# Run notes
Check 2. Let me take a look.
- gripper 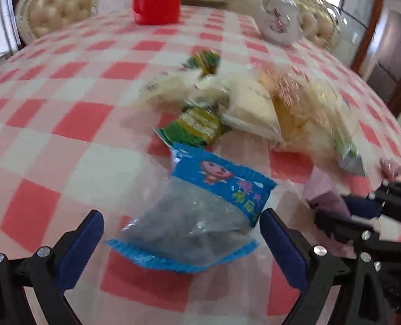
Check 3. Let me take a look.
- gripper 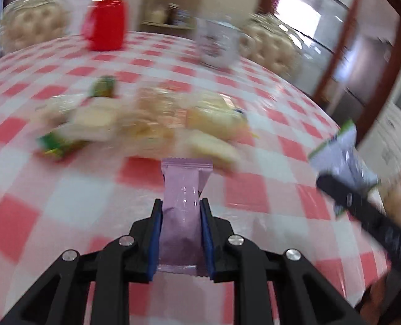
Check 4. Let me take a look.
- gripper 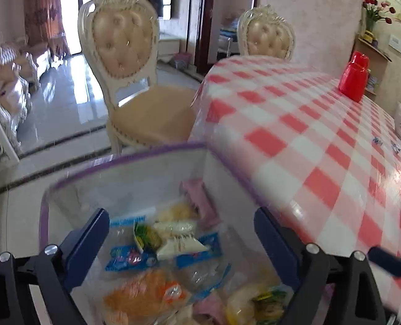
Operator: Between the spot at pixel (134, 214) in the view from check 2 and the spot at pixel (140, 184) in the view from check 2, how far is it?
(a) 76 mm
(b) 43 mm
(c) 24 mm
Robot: c
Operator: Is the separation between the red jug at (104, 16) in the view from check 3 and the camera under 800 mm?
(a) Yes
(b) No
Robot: a
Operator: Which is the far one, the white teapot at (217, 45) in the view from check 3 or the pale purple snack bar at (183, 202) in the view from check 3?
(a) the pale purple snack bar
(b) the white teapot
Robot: b
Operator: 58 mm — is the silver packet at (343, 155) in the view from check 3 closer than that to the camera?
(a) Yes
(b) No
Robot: b
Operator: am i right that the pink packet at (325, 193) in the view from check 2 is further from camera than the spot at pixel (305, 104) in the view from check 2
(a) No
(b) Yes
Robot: a
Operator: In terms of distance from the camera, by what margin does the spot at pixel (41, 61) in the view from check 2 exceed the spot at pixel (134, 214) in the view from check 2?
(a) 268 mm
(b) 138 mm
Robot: b
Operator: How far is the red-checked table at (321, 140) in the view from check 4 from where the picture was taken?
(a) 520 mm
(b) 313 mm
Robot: b
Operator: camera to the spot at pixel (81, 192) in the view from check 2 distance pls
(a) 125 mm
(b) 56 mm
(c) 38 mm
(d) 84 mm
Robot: a
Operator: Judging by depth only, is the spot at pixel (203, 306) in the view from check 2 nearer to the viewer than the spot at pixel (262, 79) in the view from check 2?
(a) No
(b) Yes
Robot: b
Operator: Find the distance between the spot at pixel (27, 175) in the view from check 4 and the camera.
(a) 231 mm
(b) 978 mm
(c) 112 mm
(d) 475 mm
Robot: b
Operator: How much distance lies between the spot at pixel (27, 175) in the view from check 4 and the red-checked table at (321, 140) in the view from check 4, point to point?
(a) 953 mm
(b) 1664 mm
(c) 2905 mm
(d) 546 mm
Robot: b
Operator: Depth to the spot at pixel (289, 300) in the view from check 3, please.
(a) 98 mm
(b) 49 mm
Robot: b
